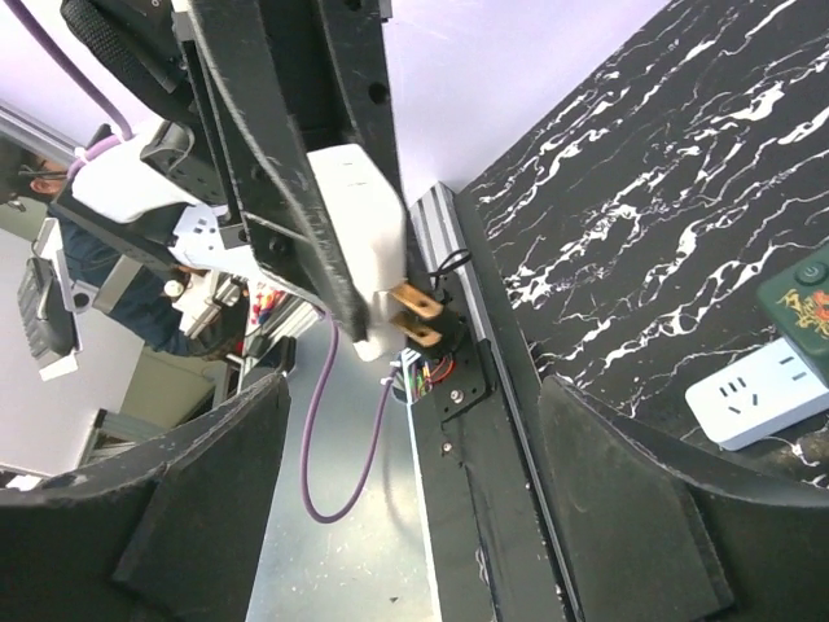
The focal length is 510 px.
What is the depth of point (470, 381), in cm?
54.1
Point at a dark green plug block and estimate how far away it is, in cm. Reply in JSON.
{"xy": [795, 297], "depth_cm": 27.3}
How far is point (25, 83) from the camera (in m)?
0.638
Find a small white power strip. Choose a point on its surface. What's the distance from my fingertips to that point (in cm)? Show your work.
Where the fingertips would meet: at (413, 382), depth ≈ 14.9 cm
Small white power strip: at (767, 391), depth ≈ 31.6 cm
Ahead = object depth - fingertip depth = 31.6 - 14.9 = 16.7 cm
Right of the fingertips ≈ 22.1 cm
Down from the fingertips ≈ 2.8 cm
Straight-line distance = √(ahead² + right² + down²) = √(16.7² + 22.1² + 2.8²) = 27.8 cm
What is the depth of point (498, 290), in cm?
59.0
